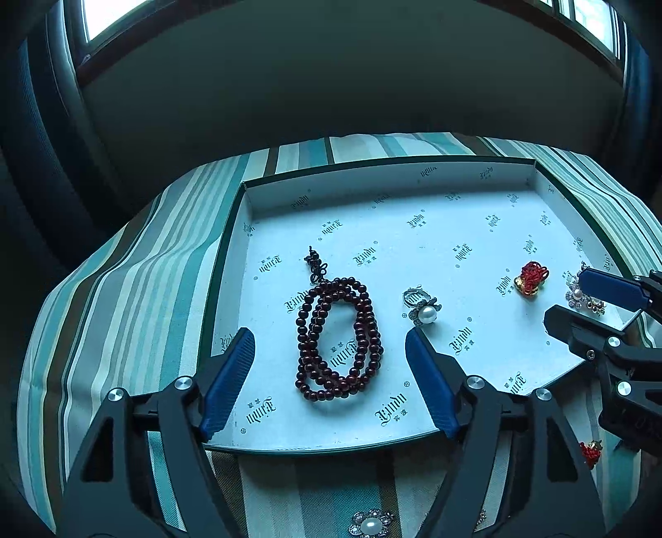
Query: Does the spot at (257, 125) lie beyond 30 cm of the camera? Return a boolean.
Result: true
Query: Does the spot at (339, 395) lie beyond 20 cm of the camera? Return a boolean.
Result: false
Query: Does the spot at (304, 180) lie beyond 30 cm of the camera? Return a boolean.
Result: false
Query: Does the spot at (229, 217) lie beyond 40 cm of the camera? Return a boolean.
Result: false
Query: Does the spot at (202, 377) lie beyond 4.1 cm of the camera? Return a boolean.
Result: true
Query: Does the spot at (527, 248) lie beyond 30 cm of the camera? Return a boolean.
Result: false
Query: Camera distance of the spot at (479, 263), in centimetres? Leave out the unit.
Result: 17.0
